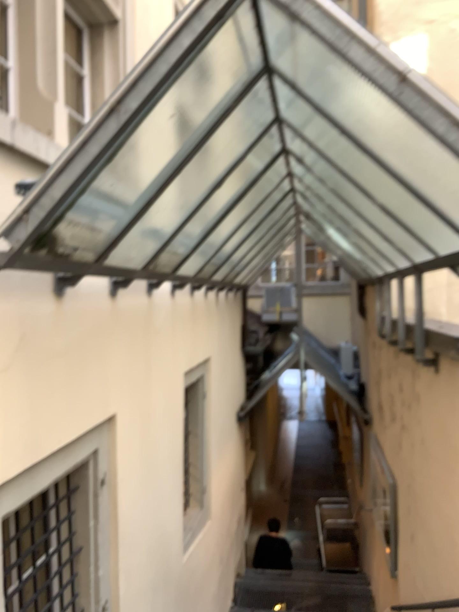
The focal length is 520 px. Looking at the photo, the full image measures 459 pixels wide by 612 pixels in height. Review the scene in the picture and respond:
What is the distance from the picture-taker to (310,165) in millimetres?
2840

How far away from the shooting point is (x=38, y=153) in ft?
6.32

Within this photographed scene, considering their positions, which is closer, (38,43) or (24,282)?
(24,282)

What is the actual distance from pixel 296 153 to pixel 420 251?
882 millimetres

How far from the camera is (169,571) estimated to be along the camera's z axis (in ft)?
12.8

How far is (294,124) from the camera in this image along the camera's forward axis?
2.54 m

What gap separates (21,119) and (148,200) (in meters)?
0.73

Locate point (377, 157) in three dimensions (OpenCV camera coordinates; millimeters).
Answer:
(555, -552, 1948)

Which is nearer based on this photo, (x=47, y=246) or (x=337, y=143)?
(x=47, y=246)

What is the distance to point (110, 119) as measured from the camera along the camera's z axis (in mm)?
1541

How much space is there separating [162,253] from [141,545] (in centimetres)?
184

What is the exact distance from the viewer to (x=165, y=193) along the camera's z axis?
2318mm

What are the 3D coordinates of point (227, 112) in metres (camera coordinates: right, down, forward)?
(-0.01, -0.78, 2.11)

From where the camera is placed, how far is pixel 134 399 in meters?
3.14

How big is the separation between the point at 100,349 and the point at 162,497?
1.60 metres

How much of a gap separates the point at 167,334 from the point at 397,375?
1.96m

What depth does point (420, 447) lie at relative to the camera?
141 inches

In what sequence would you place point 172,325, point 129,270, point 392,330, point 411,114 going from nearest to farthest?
point 411,114 < point 129,270 < point 172,325 < point 392,330

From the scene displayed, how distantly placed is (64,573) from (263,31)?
2.60m

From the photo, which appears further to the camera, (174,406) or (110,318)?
(174,406)

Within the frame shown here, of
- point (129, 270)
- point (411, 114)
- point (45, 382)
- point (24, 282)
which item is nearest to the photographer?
point (411, 114)

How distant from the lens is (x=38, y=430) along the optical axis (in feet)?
6.74

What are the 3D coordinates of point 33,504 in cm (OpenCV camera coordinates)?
(-85, 86, 223)
